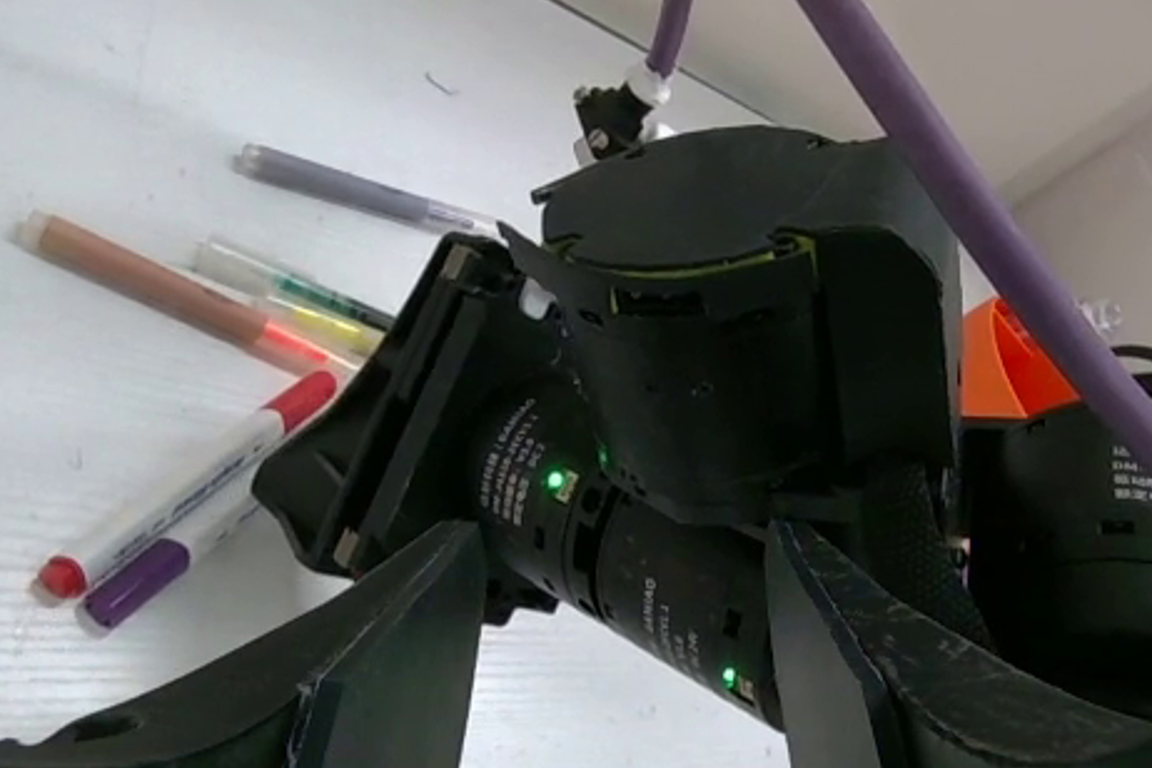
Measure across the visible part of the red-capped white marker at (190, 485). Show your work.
Real size: about 12.3 cm
Edge pixels: (48, 589), (336, 379)
Apparent size = sqrt((336 - 48)^2 + (589 - 379)^2) = 356 px
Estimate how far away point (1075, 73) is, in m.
0.792
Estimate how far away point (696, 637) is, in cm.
19.8
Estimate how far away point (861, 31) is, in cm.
13.2
